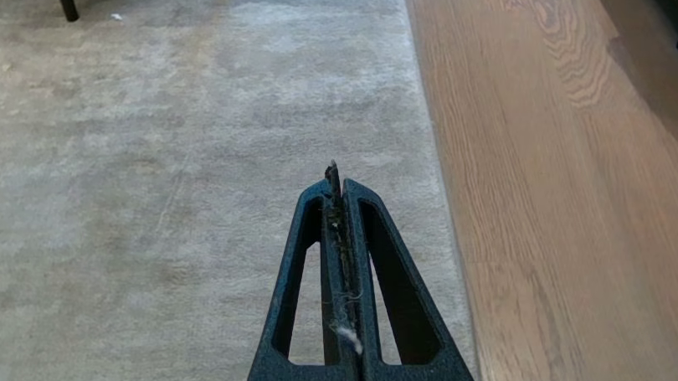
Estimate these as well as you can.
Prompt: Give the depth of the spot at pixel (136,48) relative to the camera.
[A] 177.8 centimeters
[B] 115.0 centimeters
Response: B

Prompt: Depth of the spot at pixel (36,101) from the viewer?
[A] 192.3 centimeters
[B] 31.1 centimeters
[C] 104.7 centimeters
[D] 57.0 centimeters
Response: C

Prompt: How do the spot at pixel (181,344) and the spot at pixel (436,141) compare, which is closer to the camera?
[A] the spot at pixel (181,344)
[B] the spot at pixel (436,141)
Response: A

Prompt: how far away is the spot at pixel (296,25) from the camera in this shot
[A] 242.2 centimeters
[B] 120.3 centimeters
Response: B

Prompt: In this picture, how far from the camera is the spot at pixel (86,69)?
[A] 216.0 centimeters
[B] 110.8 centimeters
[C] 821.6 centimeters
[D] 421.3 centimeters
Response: B

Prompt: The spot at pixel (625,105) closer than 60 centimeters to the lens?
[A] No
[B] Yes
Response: A

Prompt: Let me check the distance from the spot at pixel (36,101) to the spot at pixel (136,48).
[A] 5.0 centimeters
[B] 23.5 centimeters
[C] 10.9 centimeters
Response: B

